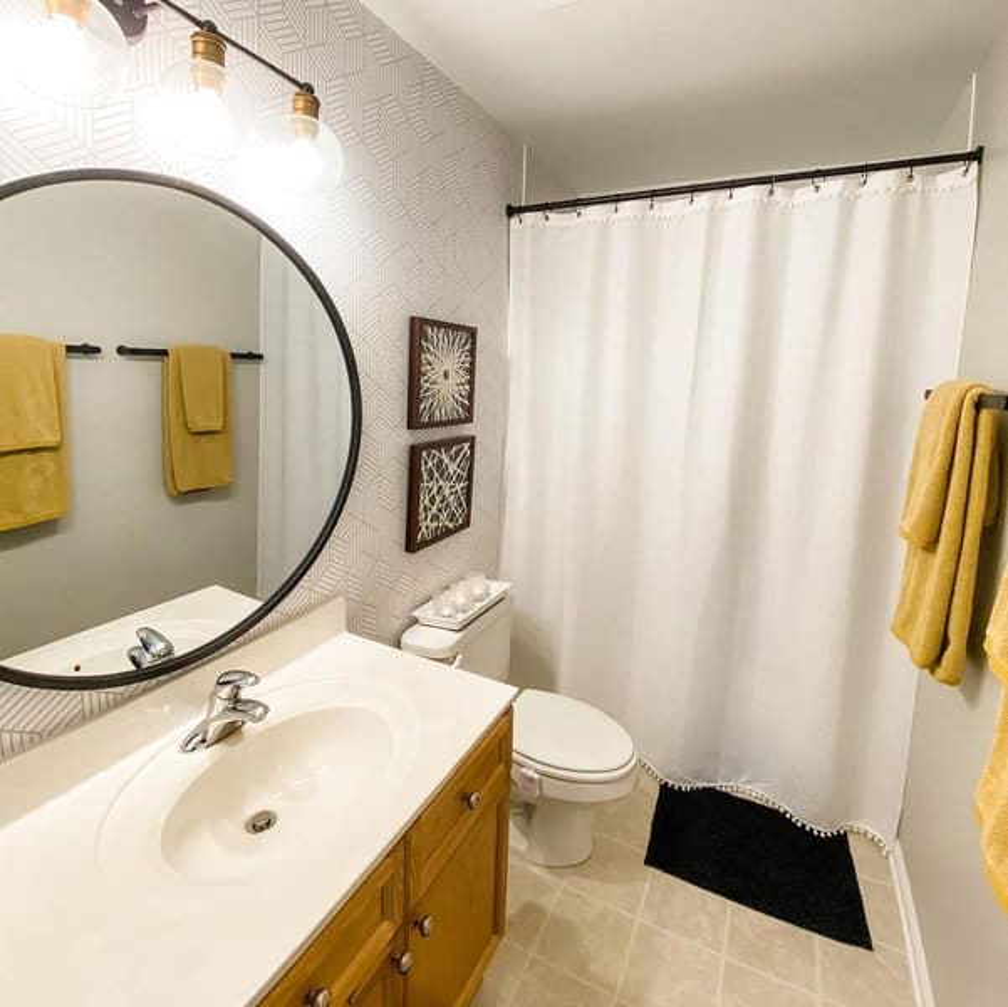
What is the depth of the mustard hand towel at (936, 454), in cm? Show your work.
Edge pixels: (959, 380), (907, 543)
Real size ≈ 38.3 cm
Size in pixels = √((959 - 907)² + (543 - 380)²) = 171 px
Focal length ≈ 590 px
Distance from the camera = focal length · real size / size in pixels = 590 · 38.3 / 171 = 132.1 cm
